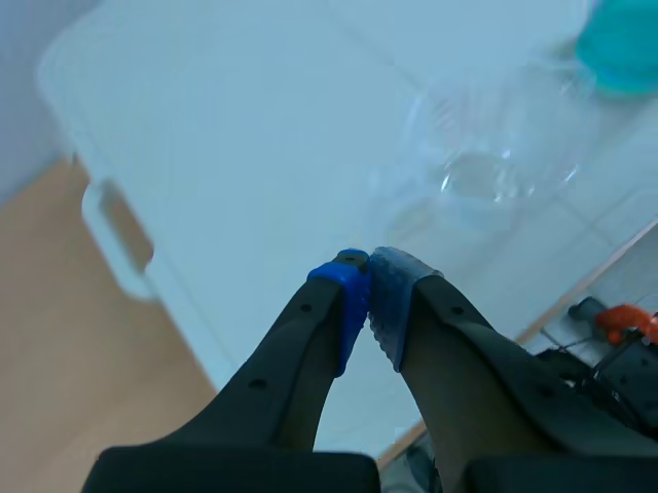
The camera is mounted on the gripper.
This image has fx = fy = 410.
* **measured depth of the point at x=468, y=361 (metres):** 0.07
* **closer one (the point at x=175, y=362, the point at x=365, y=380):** point at x=365, y=380
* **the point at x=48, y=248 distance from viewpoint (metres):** 0.62
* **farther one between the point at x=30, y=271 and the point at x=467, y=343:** point at x=30, y=271
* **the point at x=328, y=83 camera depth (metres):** 0.36
